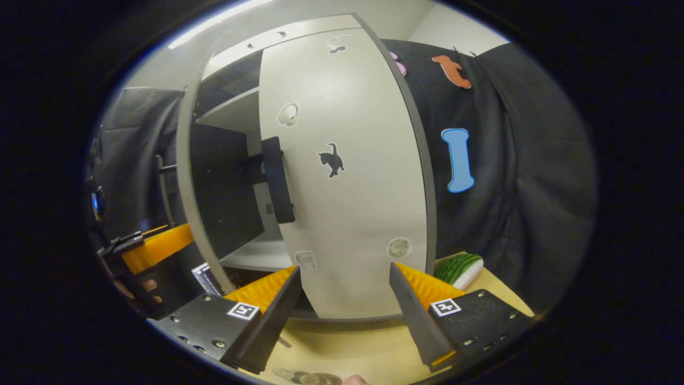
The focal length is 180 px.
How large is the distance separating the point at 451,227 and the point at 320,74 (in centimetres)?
73.9

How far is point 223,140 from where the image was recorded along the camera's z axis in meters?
0.43

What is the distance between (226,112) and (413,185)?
19.79 inches

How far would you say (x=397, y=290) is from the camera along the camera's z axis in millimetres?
116

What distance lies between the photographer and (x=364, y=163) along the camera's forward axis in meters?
0.26

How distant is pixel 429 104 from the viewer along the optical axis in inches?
19.87

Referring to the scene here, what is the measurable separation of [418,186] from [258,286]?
25.5 centimetres

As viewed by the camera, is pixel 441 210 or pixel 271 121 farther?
pixel 441 210

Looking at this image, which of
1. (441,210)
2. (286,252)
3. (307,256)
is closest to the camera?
(307,256)

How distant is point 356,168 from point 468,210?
61.5 centimetres

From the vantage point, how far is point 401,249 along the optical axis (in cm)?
27.5

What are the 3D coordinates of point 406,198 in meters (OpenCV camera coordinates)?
(0.102, 0.004, 0.257)

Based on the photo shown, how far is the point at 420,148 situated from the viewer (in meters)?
0.24

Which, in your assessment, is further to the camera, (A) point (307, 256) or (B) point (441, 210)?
(B) point (441, 210)

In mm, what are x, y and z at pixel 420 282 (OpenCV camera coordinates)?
(59, 73, 103)

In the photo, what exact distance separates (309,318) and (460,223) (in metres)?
0.70

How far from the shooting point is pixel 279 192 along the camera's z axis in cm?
24.2

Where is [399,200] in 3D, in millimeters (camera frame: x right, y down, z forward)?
(91, 7, 259)

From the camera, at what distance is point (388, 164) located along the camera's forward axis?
0.824ft

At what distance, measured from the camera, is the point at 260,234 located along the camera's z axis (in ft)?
1.86

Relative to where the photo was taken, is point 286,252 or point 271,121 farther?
point 286,252

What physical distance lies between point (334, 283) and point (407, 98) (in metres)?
0.42

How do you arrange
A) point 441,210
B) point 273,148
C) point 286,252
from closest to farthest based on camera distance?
point 273,148 < point 286,252 < point 441,210
